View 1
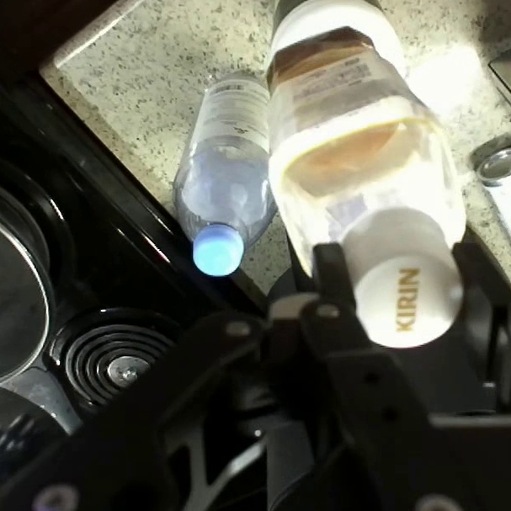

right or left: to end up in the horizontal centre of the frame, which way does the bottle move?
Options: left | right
left
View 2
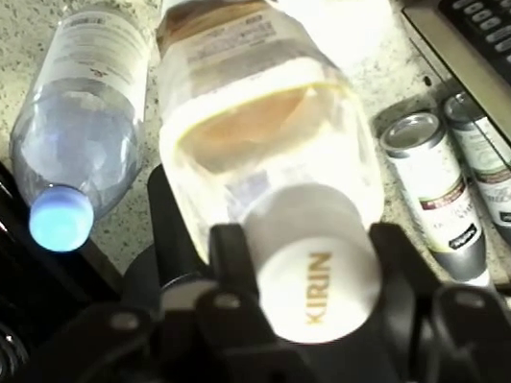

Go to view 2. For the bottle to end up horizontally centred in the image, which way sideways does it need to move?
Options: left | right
right
